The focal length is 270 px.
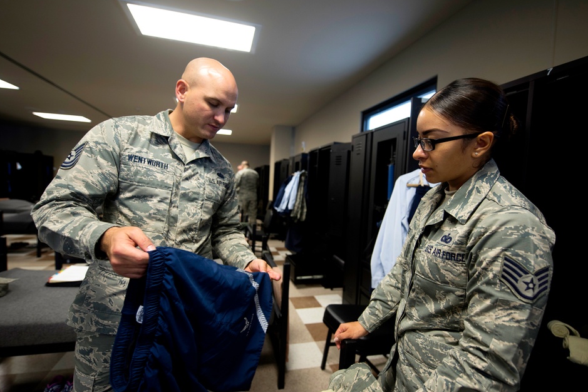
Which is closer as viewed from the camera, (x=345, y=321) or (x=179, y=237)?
(x=179, y=237)

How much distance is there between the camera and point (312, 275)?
368 cm

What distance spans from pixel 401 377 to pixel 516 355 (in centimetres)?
40

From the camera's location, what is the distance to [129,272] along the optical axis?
2.29ft

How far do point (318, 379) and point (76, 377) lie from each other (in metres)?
1.43

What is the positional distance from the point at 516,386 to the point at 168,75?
506 centimetres

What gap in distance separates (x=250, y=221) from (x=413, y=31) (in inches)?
202

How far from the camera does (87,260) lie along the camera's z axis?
83cm

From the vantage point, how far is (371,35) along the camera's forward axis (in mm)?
2813

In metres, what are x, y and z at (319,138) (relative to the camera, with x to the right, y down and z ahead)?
(0.56, -1.25, 5.87)

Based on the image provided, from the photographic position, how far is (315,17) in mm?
2571

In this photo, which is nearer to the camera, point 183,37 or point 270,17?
point 270,17

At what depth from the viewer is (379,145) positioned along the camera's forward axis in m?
2.48

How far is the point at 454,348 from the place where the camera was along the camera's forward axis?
0.69 meters

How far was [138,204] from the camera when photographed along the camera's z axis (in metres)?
1.03

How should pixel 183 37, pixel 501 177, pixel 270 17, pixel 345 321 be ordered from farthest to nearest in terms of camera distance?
pixel 183 37 → pixel 270 17 → pixel 345 321 → pixel 501 177

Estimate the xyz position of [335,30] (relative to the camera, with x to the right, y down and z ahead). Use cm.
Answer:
(43, -168, 277)

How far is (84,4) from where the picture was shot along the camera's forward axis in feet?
8.42

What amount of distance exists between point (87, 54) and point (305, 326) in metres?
4.37

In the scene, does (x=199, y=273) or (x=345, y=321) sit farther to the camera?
(x=345, y=321)

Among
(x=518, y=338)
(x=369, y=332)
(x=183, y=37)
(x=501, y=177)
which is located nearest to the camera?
(x=518, y=338)

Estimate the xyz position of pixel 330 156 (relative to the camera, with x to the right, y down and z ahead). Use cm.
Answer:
(50, -54, 370)

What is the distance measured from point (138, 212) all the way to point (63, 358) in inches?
71.5
